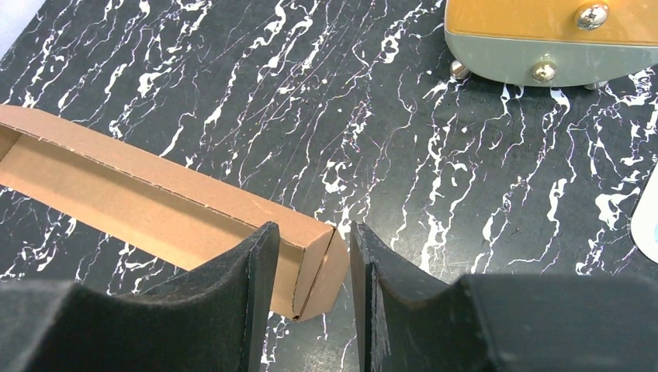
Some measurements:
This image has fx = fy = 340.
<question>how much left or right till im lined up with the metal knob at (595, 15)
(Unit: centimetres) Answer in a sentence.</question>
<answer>The off-center distance of the metal knob at (595, 15) from the gripper centerline is 22.9 cm to the right.</answer>
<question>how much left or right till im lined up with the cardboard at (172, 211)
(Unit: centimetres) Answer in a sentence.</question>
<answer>The off-center distance of the cardboard at (172, 211) from the gripper centerline is 9.5 cm to the left.</answer>
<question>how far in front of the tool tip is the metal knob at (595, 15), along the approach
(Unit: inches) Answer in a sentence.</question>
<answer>The fingertips would draw level with the metal knob at (595, 15) after a forward move of 7.9 in.</answer>
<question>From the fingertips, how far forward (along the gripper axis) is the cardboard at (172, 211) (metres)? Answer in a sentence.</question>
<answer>Along where the gripper points, the separation between its tips and the cardboard at (172, 211) is 0.049 m.</answer>
